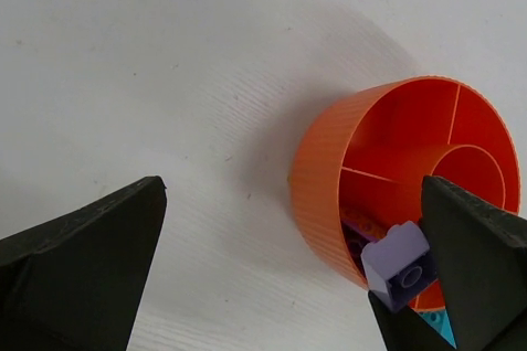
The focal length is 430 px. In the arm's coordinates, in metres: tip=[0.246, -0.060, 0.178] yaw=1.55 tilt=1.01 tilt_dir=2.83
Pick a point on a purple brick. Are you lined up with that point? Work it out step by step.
Purple brick: pixel (398, 264)
Going straight down, the gripper lands at: (196, 175)
Offset right in the picture ≈ 0.064 m
Offset up in the picture ≈ -0.039 m
Picture right, in the arm's axes = (cos(yaw), sin(yaw)) = (cos(1.55), sin(1.55)) = (0.021, 1.000)
Picture up, in the arm's axes = (-sin(yaw), cos(yaw)) = (-1.000, 0.021)
Move = offset right * picture right + offset up * picture up = 0.064 * (0.021, 1.000) + (-0.039) * (-1.000, 0.021) = (0.040, 0.063) m
Goal = tip + move = (0.246, -0.060) + (0.040, 0.063) = (0.286, 0.003) m
Length of the move = sqrt(0.040^2 + 0.063^2) = 0.075 m
Lined up (within 0.02 m)? 0.075 >= 0.02, so no
